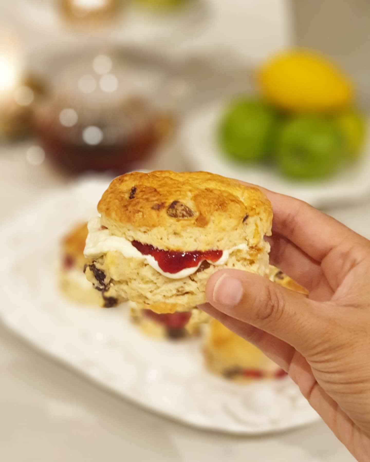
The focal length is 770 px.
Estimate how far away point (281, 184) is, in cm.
69.3
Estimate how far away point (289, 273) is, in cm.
48.5
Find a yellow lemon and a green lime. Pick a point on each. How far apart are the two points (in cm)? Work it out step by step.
Yellow lemon: at (304, 83), depth ≈ 69.3 cm
Green lime: at (309, 147), depth ≈ 66.4 cm
Difference across the image ≈ 6.1 cm
Depth difference = 69.3 − 66.4 = 2.9 cm
Total distance = √(difference across the image² + depth difference²) = √(6.1² + 2.9²) = 6.8 cm
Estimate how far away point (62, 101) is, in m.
0.699
